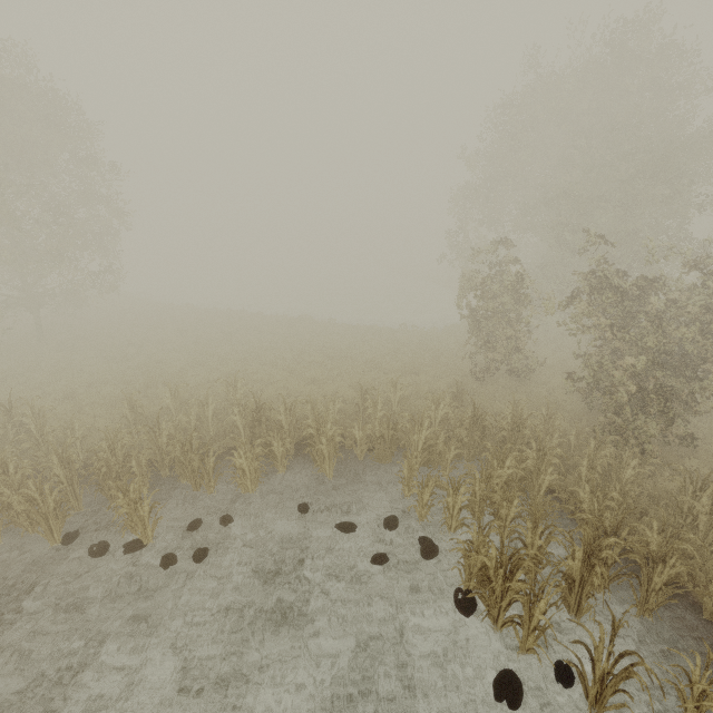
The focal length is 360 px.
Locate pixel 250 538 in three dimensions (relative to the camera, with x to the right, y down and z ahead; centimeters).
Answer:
(-237, 406, 794)

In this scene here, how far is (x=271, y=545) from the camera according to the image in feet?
25.5

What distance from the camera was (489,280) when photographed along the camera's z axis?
1309 centimetres

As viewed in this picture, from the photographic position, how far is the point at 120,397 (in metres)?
13.4

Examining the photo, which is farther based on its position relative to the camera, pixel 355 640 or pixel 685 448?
pixel 685 448

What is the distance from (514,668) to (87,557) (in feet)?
27.3

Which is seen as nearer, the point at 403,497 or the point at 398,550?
the point at 398,550

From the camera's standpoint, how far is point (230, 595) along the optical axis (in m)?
6.73

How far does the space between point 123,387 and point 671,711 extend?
17.1 metres

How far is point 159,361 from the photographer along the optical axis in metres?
18.2

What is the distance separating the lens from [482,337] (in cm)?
1409

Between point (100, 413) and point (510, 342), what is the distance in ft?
49.5

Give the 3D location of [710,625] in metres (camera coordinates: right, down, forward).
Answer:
(6.04, 4.59, 6.09)

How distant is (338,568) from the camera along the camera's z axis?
23.8 feet

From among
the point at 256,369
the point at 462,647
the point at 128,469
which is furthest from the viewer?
the point at 256,369

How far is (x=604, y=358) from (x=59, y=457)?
559 inches

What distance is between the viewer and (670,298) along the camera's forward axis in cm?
951

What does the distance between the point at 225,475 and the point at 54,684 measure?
4911mm

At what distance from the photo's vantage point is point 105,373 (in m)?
15.8

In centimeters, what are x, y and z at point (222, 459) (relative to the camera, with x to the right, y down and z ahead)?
(-398, 306, 1058)

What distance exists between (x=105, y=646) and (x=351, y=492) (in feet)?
17.8

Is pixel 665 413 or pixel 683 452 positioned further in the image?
pixel 683 452

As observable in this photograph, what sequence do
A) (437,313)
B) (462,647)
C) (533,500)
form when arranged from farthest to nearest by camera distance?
(437,313), (533,500), (462,647)
